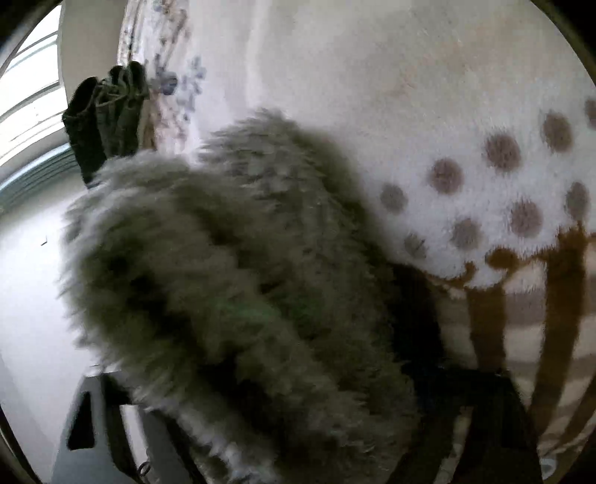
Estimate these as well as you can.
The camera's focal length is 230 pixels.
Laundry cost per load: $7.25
1. How far is the surface at 313,91 from where the picture was taken? Round it. Say it as you would aloud.
four inches
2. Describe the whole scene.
A fuzzy grey item fills the middle of the view, with the dark jaws of a gripper along the bottom edge. Behind it is a pale, soft fabric with brownish dots and brown stripes, and a dark green cloth item lies near the top left. A bright window and a pale wall are at the left.
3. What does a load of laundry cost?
A load of laundry costs $7.25.
4. Which is at a greater distance from the camera, the surface at 365,159 or the blanket seen at 466,123?
the surface at 365,159
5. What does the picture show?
A fluffy grey item is held at a gripper's jaws above a soft, patterned blanket.
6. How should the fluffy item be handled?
Grip a thick fold of it firmly but gently, and lift slowly so it doesn't snag.
